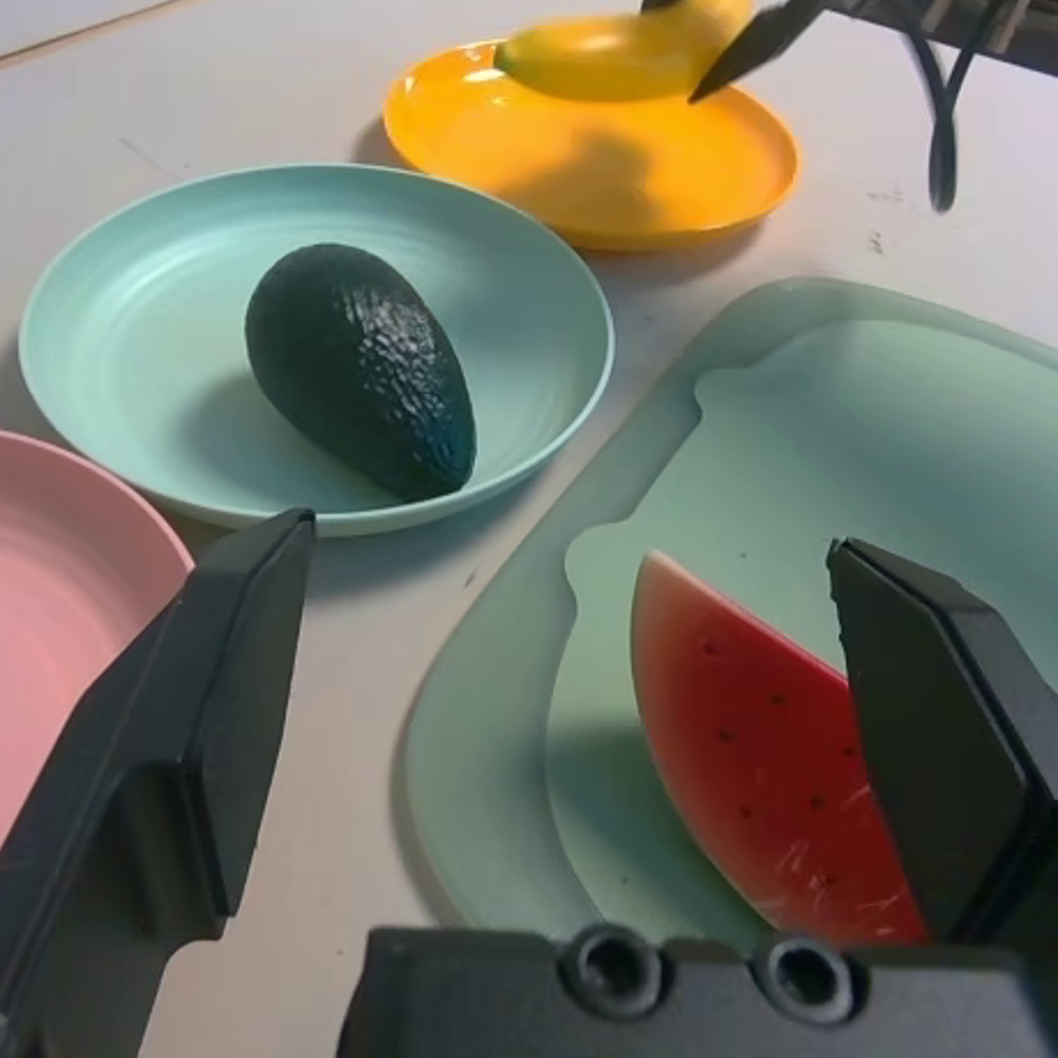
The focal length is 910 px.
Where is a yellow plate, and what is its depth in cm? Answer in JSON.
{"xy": [623, 176], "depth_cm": 42.3}
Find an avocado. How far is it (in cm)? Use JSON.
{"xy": [351, 356], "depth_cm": 25.1}
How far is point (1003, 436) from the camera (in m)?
0.318
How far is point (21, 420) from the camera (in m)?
0.275
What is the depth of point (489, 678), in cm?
22.6
